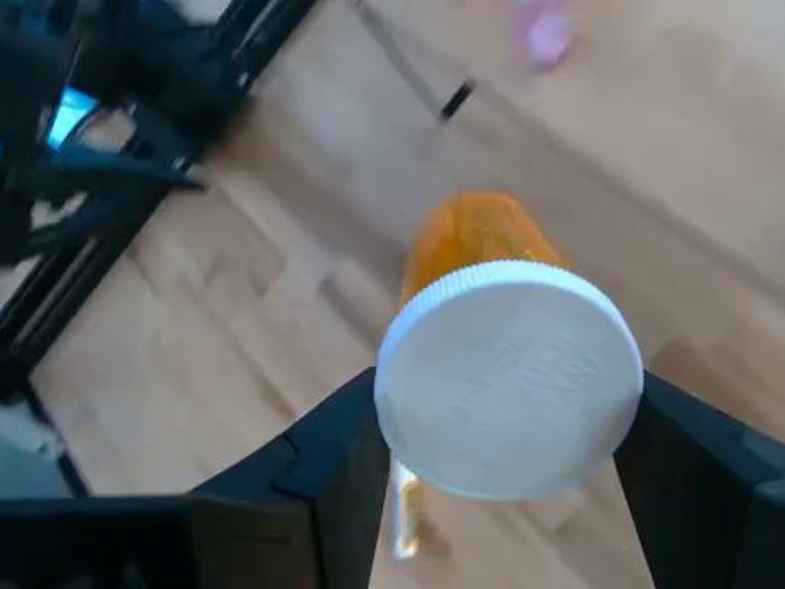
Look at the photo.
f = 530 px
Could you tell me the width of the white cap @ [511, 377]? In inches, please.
approx. 1.7 inches
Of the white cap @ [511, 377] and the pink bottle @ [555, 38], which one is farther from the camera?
the pink bottle
